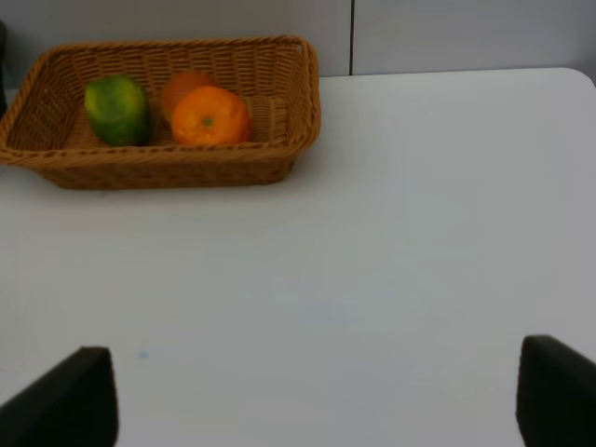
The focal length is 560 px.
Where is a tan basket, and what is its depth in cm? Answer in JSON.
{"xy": [48, 139], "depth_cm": 57.4}
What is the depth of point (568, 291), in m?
0.449
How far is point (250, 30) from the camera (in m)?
0.645
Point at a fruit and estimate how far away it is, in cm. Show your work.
Location: (116, 106)
Endpoints: (89, 117), (148, 105)
Size in the image = √((148 − 89)² + (117 − 105)²) = 60 px
Real size ≈ 5.7 cm
Distance from the camera = focal length × real size / size in the image = 560 × 5.7 / 60 = 53.2 cm
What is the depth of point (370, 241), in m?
0.498
